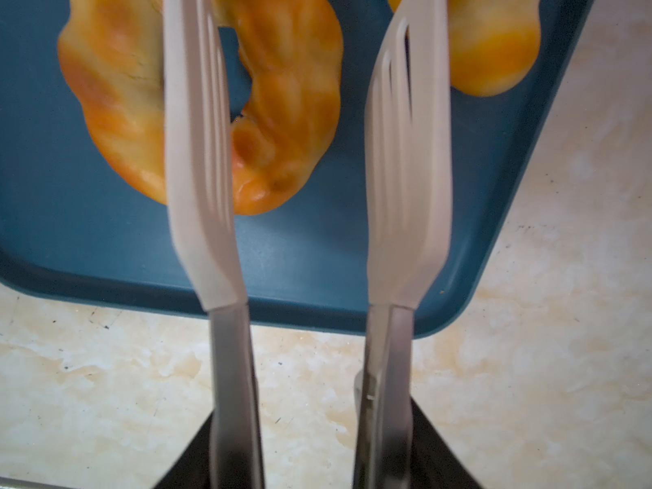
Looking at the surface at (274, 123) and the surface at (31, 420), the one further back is the surface at (31, 420).
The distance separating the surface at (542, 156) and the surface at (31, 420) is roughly 357 millimeters.
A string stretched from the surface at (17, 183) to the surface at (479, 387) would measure 307 millimeters.
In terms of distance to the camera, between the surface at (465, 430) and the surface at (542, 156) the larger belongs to the surface at (465, 430).
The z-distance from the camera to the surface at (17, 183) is 125 millimeters.
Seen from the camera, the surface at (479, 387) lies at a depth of 213 millimeters.
